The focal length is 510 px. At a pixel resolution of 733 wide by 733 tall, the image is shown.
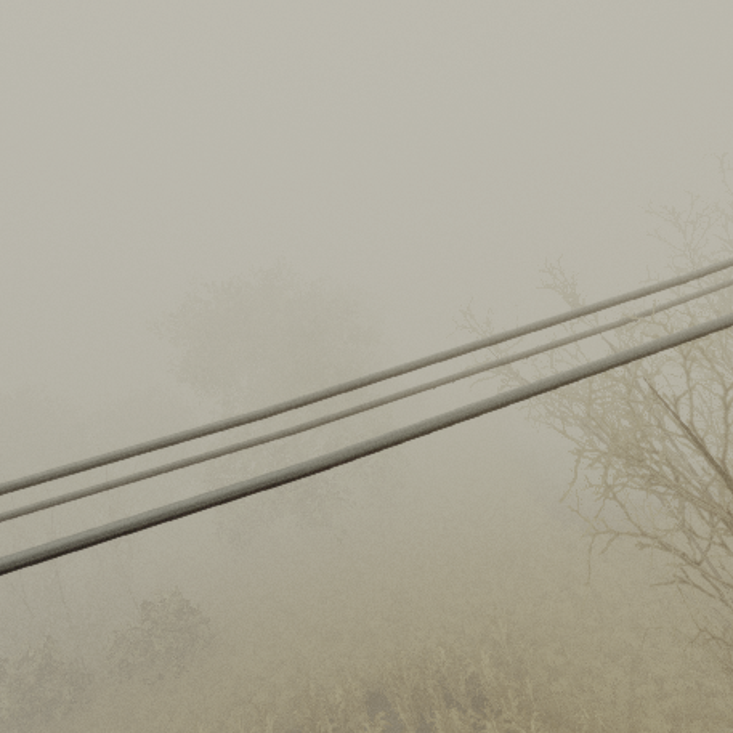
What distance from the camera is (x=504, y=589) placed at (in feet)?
73.4

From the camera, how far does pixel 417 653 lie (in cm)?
1961

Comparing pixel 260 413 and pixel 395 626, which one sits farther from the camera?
pixel 395 626

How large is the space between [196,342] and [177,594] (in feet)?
45.1

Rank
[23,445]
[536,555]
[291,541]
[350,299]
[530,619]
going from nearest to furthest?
[530,619] < [536,555] < [291,541] < [23,445] < [350,299]

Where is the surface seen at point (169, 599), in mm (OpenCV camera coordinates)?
(-9393, 10964, 24303)

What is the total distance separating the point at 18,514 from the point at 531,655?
16.9 meters

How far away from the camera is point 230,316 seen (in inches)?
1247

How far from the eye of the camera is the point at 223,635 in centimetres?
2513

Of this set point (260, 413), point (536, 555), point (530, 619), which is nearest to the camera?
point (260, 413)

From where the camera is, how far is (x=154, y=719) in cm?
2083

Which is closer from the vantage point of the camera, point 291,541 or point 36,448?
point 291,541

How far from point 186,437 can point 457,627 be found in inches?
769

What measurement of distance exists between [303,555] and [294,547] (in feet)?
11.5

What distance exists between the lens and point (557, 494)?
30404mm

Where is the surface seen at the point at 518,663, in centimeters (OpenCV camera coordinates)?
(486, 970, 1815)

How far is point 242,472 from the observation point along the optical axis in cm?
3216

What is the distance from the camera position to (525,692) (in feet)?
51.5

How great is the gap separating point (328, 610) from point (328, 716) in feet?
26.3

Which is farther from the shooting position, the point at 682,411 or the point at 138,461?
the point at 138,461
